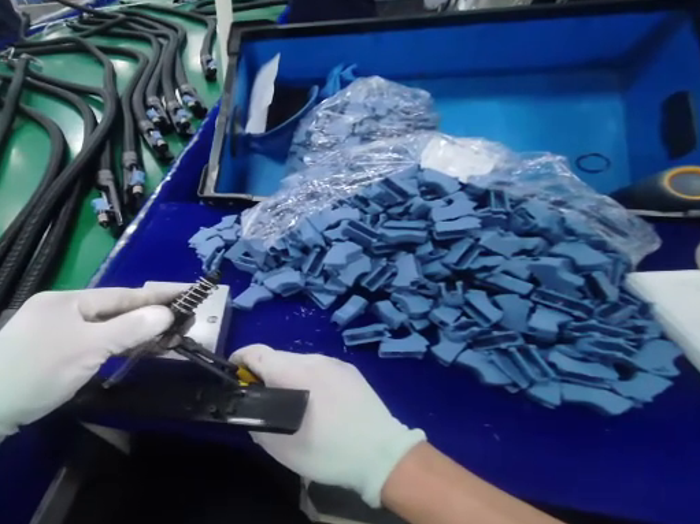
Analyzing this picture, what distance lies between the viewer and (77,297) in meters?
0.246

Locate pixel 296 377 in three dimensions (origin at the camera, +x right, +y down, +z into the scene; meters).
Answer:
(-0.036, 0.101, 0.291)

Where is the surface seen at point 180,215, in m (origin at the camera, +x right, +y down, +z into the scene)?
(-0.227, -0.086, 0.558)

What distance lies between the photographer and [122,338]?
24.3 cm

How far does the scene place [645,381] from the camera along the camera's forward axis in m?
0.431

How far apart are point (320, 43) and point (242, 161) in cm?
28.1

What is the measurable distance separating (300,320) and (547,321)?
0.661 feet

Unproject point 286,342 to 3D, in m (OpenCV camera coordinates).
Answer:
(-0.062, 0.104, 0.429)

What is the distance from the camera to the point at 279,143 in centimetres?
75.2

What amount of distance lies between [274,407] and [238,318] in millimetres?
217

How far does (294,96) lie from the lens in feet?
2.608

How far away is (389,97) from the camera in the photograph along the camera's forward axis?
658mm

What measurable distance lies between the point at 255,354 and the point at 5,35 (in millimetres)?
2631

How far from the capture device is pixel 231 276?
0.482m

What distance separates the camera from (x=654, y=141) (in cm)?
81.1

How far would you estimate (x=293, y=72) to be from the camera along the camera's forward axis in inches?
30.35

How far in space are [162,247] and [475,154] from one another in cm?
38.2
